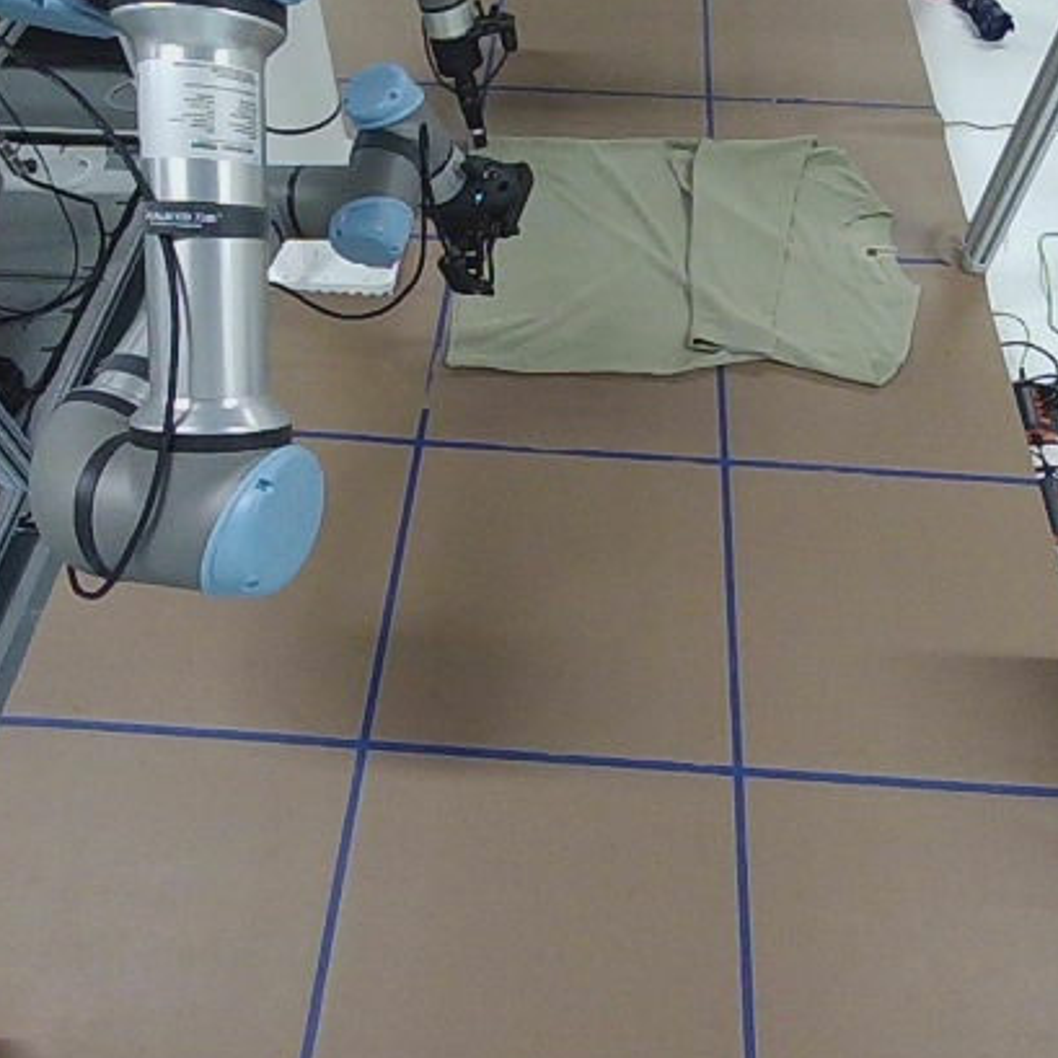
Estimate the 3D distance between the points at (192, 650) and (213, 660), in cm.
3.2
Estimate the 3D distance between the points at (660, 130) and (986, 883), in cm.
123.7
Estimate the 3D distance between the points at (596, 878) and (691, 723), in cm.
19.2
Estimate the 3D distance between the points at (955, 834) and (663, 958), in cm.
32.5
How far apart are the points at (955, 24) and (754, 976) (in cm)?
193.9
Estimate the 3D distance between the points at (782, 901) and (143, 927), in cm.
61.8
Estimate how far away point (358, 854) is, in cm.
95.8
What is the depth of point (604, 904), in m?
0.931
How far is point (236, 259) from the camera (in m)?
0.664
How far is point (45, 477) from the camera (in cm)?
71.7
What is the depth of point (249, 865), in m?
0.952
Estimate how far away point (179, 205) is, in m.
0.645
